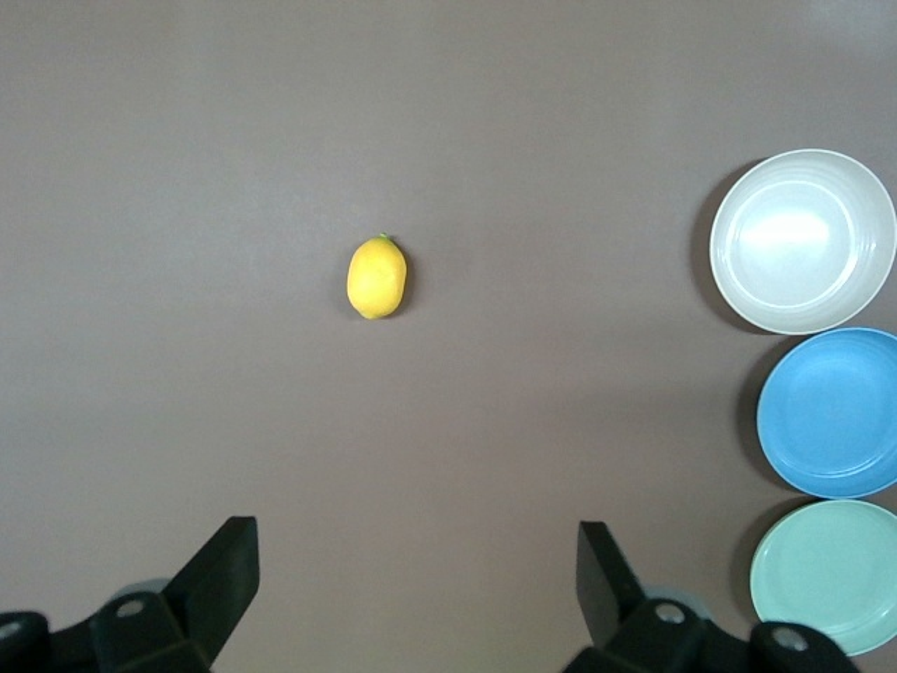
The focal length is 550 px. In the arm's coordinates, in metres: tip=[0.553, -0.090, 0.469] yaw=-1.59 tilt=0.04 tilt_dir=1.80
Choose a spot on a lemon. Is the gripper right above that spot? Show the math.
Lemon: pixel (379, 269)
Going straight down, the gripper lands at: (459, 356)
Offset right in the picture ≈ -0.081 m
Offset up in the picture ≈ 0.100 m
Picture right, in the arm's axes = (cos(yaw), sin(yaw)) = (cos(-1.59), sin(-1.59)) = (-0.019, -1.000)
Picture up, in the arm's axes = (-sin(yaw), cos(yaw)) = (1.000, -0.019)
Move = offset right × picture right + offset up × picture up = -0.081 × (-0.019, -1.000) + 0.100 × (1.000, -0.019) = (0.102, 0.079) m
Target = tip + move = (0.553, -0.090) + (0.102, 0.079) = (0.655, -0.011) m
Length of the move = √(0.102² + 0.079²) = 0.129 m
Lined up (within 0.02 m)? 0.129 ≥ 0.02, so no
